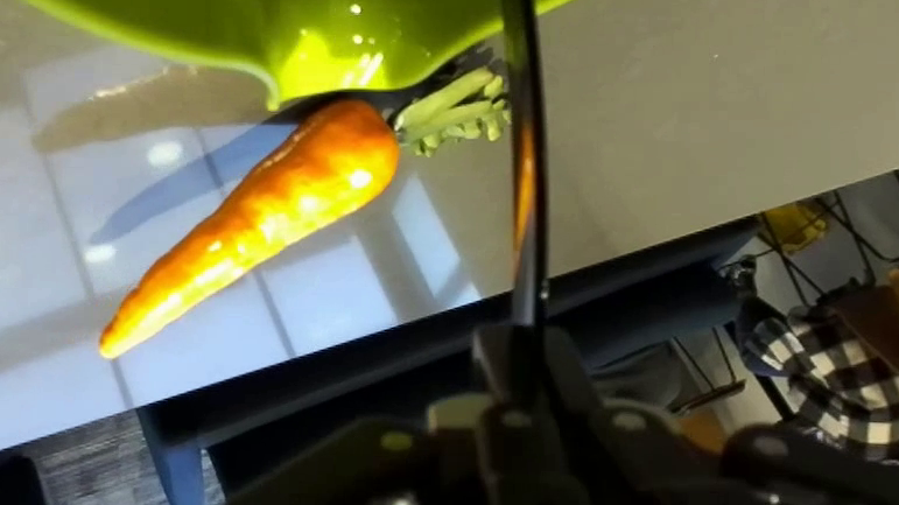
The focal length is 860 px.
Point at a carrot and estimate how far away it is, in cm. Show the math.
Position in the image: (329, 170)
Opposite edges: (104, 355), (384, 121)
Apparent span = sqrt((384 - 104)**2 + (355 - 121)**2) = 365 px
Physical span ~ 13.9 cm
Distance from the camera = focal length * physical span / apparent span = 860 * 13.9 / 365 = 32.8 cm
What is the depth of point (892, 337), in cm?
337.8
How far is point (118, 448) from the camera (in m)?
3.602
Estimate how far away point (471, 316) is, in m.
1.966
